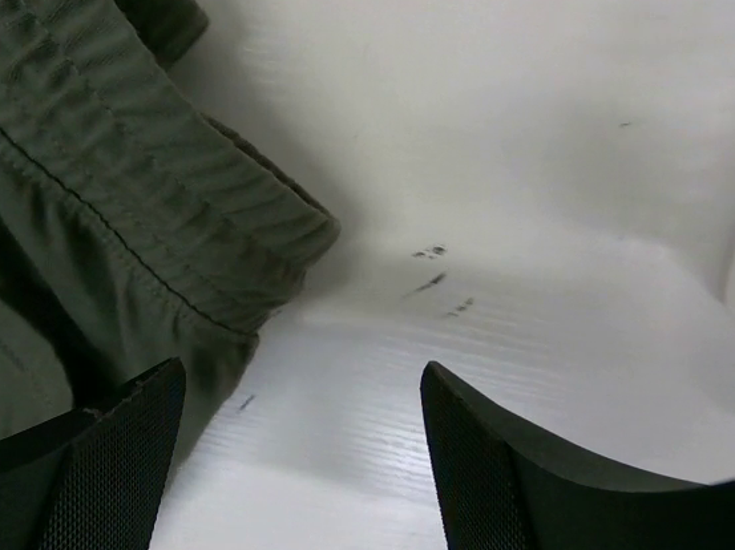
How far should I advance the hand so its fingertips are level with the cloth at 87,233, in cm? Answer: The cloth at 87,233 is 2.8 cm ahead.
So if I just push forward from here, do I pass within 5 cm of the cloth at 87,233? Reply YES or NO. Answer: NO
